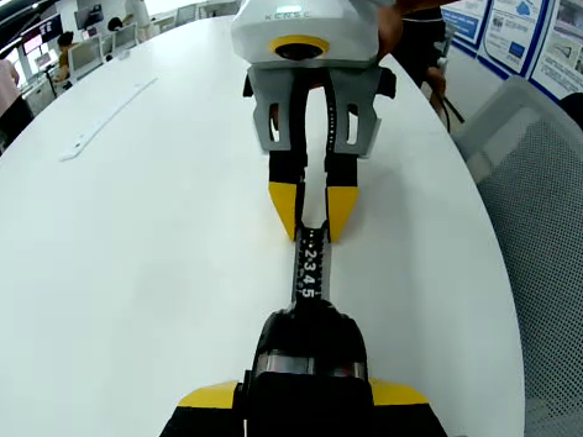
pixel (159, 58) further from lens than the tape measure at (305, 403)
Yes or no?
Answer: Yes.
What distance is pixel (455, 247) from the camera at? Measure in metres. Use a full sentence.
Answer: Along the camera's viewing axis, pixel (455, 247) is 0.21 m out.
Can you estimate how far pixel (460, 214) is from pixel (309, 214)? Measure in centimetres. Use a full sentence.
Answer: As the crow flies, pixel (309, 214) to pixel (460, 214) is 16 cm.
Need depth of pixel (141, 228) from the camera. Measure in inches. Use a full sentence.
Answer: Pixel (141, 228) lies at roughly 9 in from the camera.
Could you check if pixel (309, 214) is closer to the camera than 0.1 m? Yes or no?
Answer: No.
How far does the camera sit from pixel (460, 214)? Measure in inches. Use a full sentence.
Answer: The camera is separated from pixel (460, 214) by 9 in.
